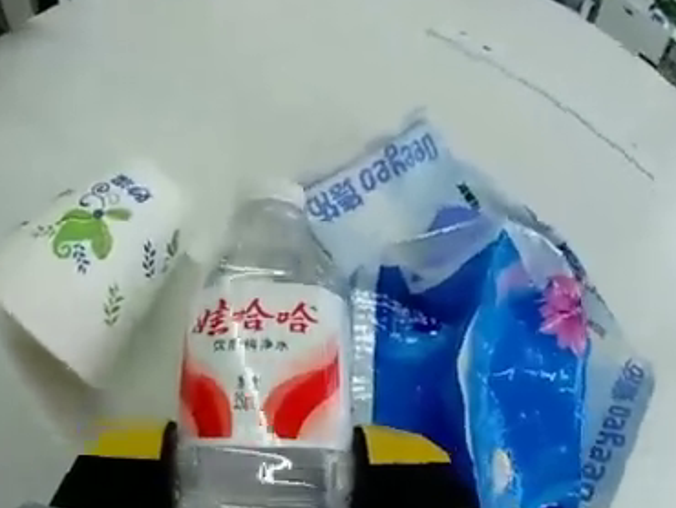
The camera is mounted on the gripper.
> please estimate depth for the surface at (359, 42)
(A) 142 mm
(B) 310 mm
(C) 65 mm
(B) 310 mm
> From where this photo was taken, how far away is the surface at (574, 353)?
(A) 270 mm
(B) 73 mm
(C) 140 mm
(C) 140 mm
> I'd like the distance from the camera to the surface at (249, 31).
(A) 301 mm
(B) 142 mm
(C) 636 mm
(A) 301 mm
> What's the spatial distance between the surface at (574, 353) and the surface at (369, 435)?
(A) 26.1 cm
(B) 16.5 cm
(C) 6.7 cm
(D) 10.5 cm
(D) 10.5 cm
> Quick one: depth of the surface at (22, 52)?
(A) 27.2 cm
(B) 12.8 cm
(A) 27.2 cm
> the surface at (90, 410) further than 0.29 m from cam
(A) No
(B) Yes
(A) No
